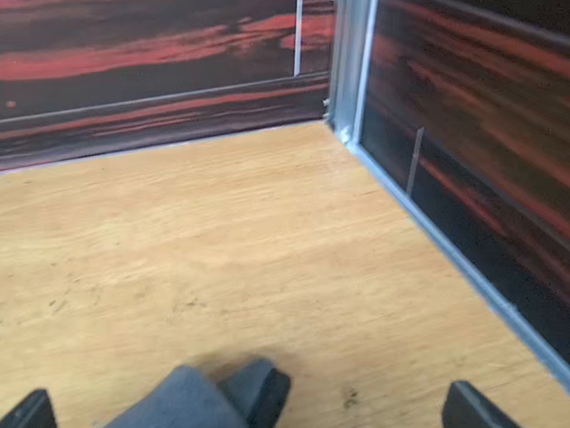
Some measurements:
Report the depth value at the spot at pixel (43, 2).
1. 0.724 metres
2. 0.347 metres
2. 0.347 metres
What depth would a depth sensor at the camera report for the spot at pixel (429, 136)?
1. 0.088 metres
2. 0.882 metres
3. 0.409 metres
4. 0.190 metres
3. 0.409 metres
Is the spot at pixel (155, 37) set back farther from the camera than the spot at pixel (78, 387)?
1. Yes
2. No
1. Yes
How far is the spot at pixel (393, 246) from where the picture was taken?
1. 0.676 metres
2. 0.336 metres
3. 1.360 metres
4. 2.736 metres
2. 0.336 metres
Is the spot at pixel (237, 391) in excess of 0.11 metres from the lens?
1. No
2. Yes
2. Yes
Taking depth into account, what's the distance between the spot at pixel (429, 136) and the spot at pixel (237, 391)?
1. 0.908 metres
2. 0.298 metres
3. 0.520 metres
2. 0.298 metres
